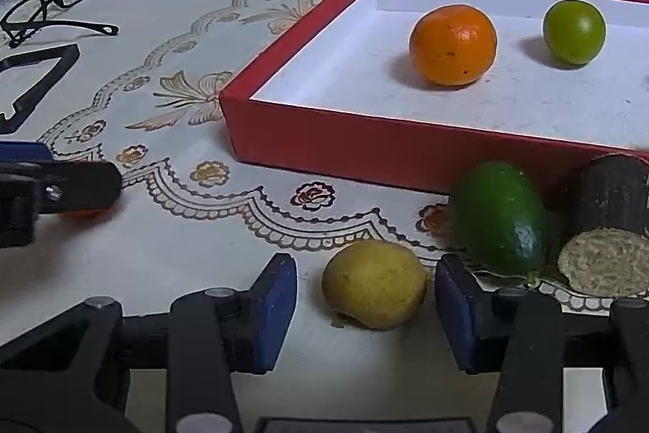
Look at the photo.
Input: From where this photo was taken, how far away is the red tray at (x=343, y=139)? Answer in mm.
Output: The red tray at (x=343, y=139) sits about 208 millimeters away.
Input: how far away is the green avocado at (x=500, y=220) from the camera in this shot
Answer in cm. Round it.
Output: 16 centimeters from the camera.
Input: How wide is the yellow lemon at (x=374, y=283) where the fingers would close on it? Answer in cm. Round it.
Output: Around 3 centimeters, I'd say.
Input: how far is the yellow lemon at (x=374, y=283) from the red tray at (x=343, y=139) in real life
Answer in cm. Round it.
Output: The distance is about 7 centimeters.
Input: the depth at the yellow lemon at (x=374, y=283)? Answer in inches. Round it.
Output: About 6 inches.
